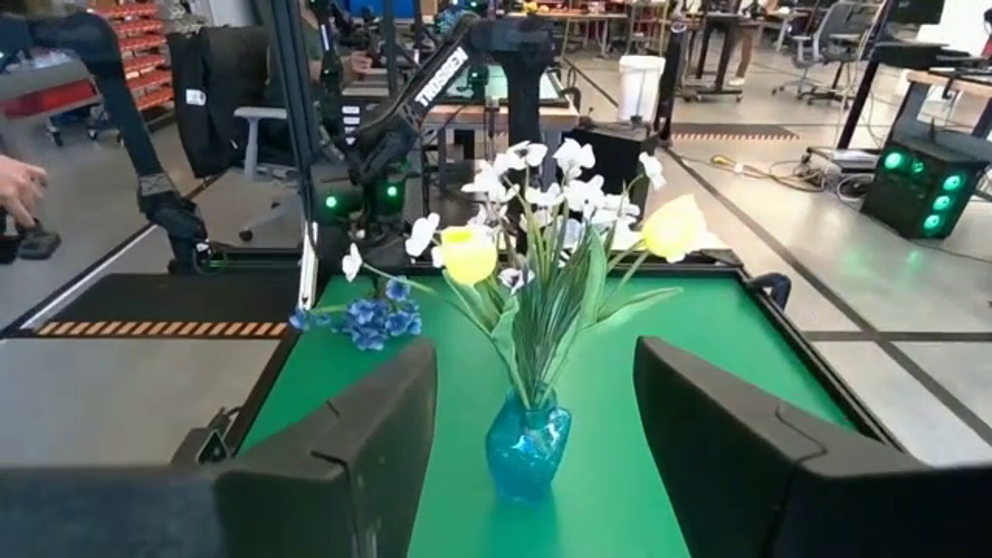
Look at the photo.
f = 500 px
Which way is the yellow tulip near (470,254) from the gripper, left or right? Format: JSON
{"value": "left"}
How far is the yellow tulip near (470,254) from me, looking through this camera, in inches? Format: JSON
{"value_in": 12.2}
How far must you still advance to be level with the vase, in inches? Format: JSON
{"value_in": 11.3}
